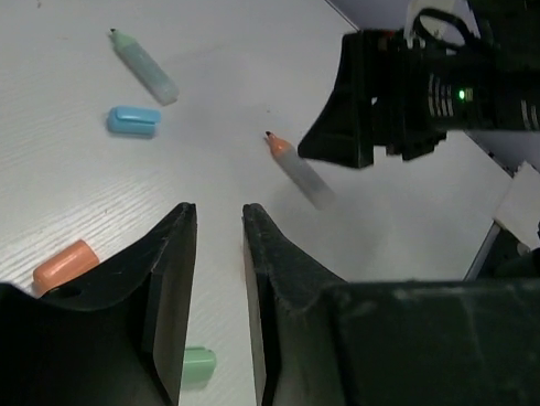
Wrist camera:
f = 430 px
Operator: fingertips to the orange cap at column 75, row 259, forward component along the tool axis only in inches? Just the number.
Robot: 2.1
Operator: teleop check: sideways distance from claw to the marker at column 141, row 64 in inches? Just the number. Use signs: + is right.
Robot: -3.5
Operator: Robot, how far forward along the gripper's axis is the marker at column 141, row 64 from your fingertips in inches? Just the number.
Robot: 10.8
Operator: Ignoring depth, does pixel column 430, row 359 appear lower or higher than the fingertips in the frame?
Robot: lower
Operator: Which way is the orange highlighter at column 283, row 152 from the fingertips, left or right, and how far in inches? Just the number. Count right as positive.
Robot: 2.3
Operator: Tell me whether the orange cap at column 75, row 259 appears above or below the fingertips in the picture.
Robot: below
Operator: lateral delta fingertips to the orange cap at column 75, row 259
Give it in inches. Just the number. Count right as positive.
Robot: -4.0
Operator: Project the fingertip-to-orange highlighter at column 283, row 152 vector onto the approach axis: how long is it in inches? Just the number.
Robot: 8.4
